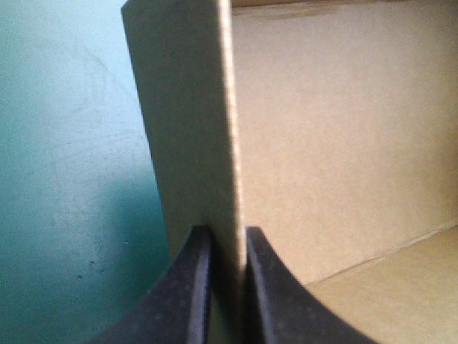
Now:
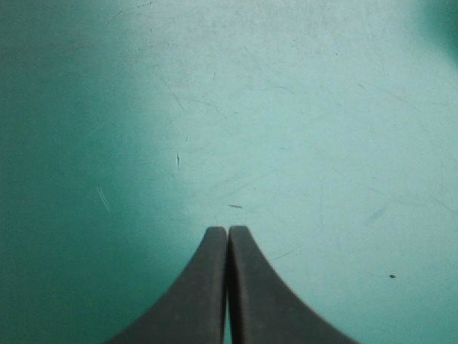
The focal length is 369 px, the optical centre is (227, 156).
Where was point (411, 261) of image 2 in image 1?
out of view
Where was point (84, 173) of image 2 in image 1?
out of view
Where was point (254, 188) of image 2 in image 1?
out of view
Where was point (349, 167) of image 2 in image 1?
out of view
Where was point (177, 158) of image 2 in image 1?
out of view
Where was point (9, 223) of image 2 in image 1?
out of view
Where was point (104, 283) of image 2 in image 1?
out of view
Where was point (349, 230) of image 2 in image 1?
out of view
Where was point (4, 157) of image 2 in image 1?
out of view
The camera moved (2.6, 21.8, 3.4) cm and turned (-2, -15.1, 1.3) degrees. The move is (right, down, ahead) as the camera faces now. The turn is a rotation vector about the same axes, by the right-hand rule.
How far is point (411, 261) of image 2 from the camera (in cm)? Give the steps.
Same point in image 1: out of view, so can't triangulate
Depth ≈ 24.9 cm
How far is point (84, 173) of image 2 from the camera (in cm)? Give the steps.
Same point in image 1: out of view, so can't triangulate
Depth ≈ 24.3 cm
